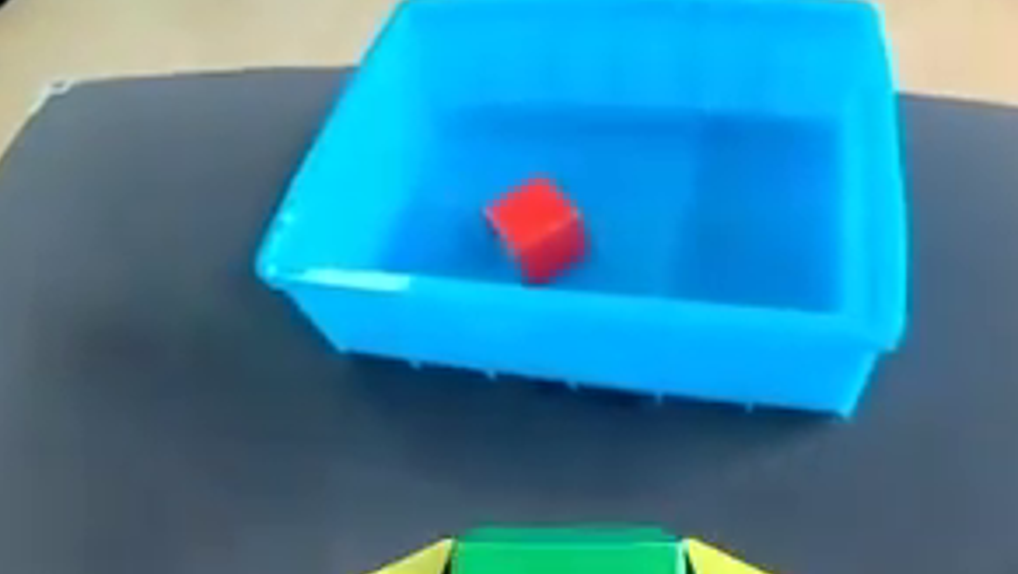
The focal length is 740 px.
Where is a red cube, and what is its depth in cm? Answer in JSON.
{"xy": [536, 222], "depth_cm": 29.9}
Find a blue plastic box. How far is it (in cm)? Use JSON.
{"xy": [715, 127], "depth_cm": 35.5}
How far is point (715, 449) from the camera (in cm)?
26.9
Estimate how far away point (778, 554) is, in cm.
24.3
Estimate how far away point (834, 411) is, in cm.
26.4
